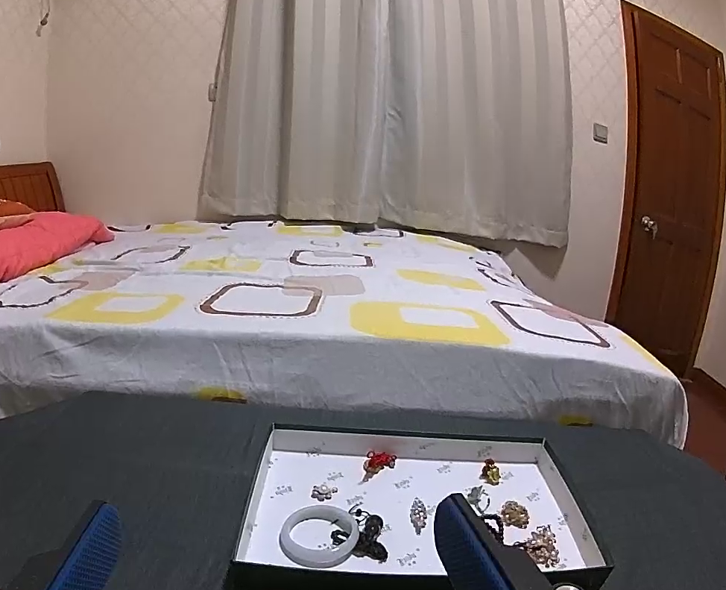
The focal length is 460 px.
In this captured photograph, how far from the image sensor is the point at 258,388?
661 millimetres

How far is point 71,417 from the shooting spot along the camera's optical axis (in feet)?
1.725

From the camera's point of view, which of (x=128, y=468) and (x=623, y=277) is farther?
(x=623, y=277)

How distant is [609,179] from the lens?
2.050m

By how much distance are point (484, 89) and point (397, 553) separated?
1975 mm

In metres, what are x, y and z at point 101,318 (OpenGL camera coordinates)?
(-0.452, -0.028, -0.706)

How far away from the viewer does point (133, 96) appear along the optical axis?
1.893 metres

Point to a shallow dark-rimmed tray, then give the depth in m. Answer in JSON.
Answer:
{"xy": [258, 498], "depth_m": 0.396}

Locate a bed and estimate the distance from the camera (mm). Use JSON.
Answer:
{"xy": [241, 325], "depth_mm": 710}

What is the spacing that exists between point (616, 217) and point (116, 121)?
8.264ft

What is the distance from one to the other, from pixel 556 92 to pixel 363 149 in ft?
3.236

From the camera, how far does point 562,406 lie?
2.234 ft

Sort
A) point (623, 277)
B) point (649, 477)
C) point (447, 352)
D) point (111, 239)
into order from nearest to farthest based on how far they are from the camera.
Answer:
1. point (649, 477)
2. point (447, 352)
3. point (111, 239)
4. point (623, 277)

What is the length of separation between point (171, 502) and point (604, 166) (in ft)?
7.705

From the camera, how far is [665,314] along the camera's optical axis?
220.3 cm

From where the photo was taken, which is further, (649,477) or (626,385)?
(626,385)

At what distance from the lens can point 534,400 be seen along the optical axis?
67.8 centimetres

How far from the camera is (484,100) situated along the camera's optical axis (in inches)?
73.86

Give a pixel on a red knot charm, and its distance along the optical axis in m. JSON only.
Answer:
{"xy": [379, 461], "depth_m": 0.471}

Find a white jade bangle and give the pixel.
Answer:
(322, 535)

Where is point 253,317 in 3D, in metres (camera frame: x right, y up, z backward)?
(-0.186, -0.037, -0.764)
